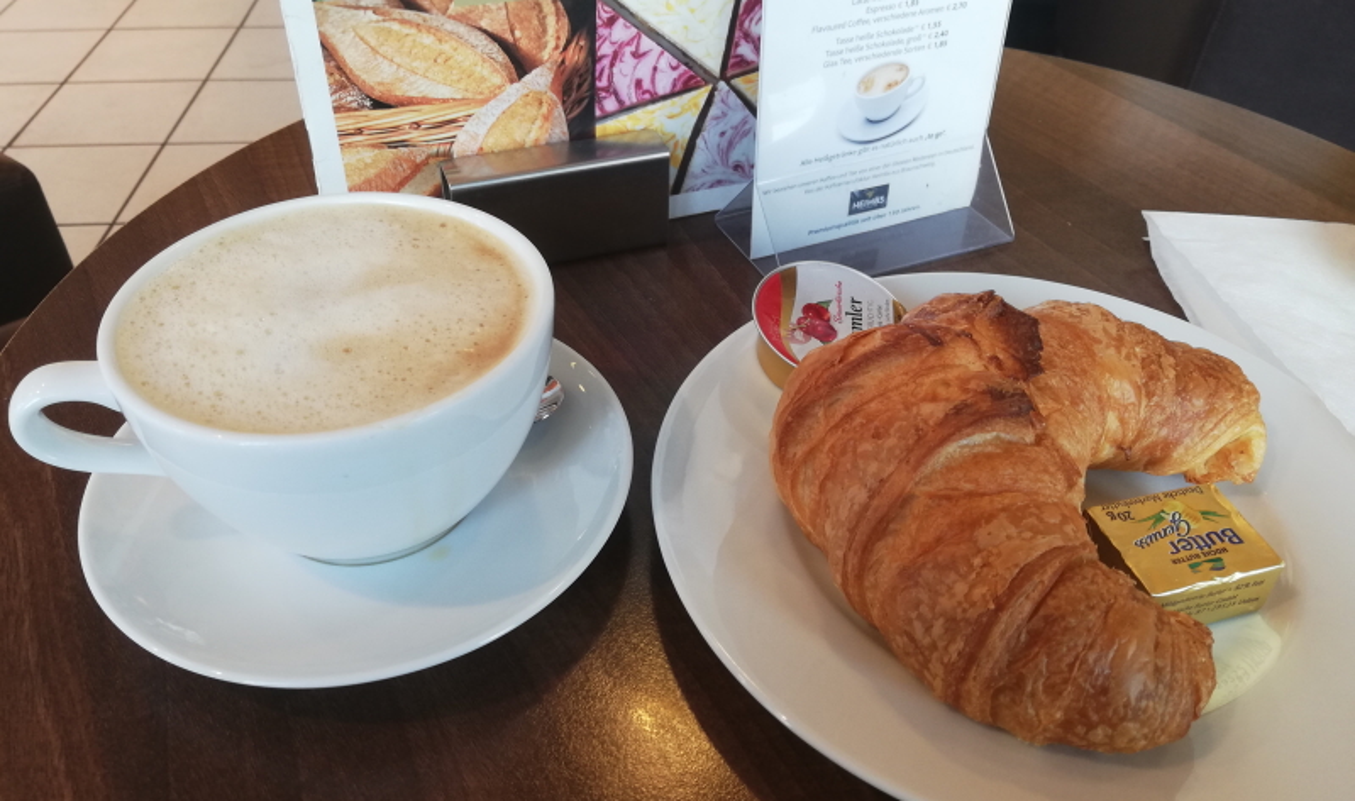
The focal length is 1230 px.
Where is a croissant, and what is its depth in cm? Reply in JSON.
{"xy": [1005, 505], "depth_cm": 30.9}
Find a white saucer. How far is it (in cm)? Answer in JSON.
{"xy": [380, 602], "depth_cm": 31.1}
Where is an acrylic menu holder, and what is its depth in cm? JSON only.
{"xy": [891, 239], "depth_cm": 47.8}
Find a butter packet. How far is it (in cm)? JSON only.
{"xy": [1188, 551], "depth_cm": 32.8}
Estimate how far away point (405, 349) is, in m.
0.306
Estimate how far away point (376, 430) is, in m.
0.277
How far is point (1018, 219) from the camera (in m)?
0.489
